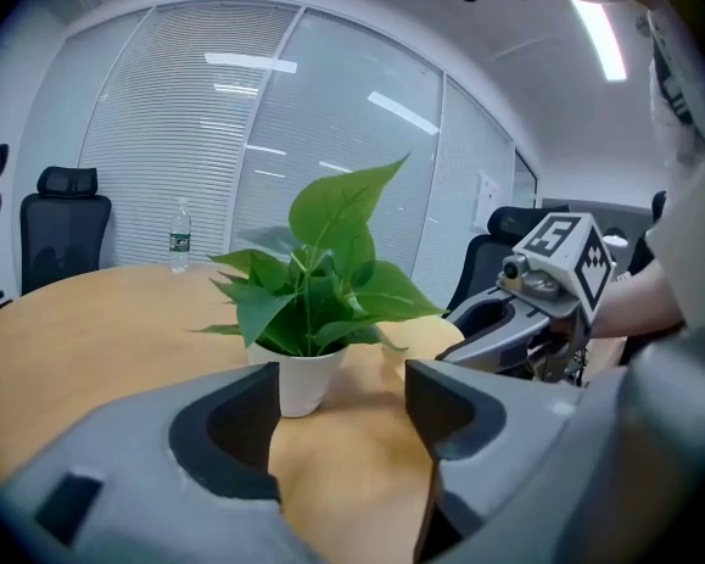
Query: The spot at pixel (x=317, y=341) or the bottle at (x=178, y=236): which one is farther away from the camera?
Result: bottle at (x=178, y=236)
Query: how far away is the spot at pixel (x=454, y=215) from the camera in this shot
[m] Roughly is fine. Digits only.
Result: 1.24
Query: The spot at pixel (x=191, y=190) — depth, in m? Roughly is fine. Digits only.
Result: 0.64
Query: What's the distance from my viewpoint to the spot at pixel (x=404, y=148), in m? Roughly is fine. Digits only.
Result: 0.95
